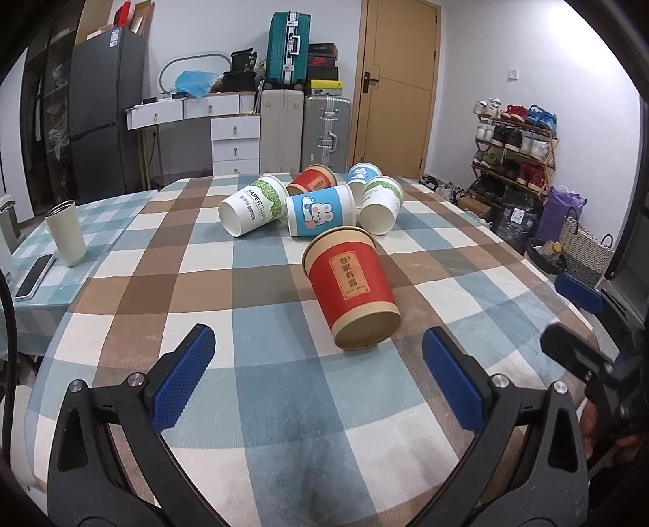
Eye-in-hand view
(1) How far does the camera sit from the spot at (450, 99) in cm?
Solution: 233.8 centimeters
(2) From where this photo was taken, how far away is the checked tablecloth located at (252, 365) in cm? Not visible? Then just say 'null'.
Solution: 20.3 centimeters
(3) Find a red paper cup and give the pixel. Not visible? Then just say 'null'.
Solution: (351, 284)
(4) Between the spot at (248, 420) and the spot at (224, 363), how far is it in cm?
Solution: 6.1 centimeters
